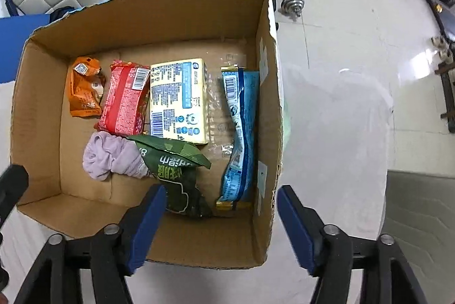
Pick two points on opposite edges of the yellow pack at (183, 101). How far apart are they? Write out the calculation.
Actual size ≈ 6.2 cm
Opposite edges: (150, 103), (206, 101)
Size in pixels = sqrt((206 - 150)^2 + (103 - 101)^2) = 56 px
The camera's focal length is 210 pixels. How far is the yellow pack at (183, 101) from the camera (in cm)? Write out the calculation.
Distance = focal length * actual size / size in pixels = 210 * 6.2 / 56 = 23.2 cm
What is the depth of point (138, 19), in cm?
20.7
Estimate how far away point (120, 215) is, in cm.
23.4
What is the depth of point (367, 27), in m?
0.966
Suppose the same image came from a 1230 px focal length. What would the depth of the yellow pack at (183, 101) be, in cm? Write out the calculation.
Distance = focal length * actual size / size in pixels = 1230 * 6.2 / 56 = 136.2 cm
